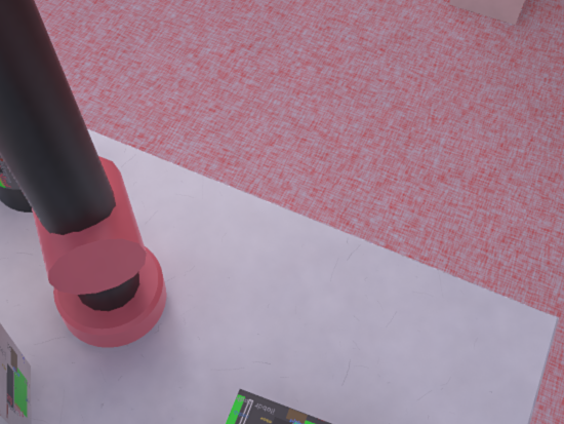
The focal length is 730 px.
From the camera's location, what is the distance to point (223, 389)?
61.9cm

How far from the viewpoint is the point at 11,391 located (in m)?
0.554

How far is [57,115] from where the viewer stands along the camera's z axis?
1.372 feet

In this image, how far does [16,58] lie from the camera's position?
36.9 centimetres

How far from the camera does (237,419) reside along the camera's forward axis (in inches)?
21.61

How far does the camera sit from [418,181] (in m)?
1.504

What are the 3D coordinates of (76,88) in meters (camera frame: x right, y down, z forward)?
(-0.460, -0.275, 1.616)

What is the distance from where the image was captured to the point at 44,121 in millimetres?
411

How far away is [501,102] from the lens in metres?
1.626

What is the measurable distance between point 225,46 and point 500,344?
120.7cm

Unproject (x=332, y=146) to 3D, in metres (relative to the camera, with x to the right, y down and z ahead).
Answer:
(0.107, -0.139, 1.547)

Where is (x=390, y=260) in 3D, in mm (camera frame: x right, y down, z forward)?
(102, 45, 692)

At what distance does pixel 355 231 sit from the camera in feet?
4.707

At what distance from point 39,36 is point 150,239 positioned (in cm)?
33.9
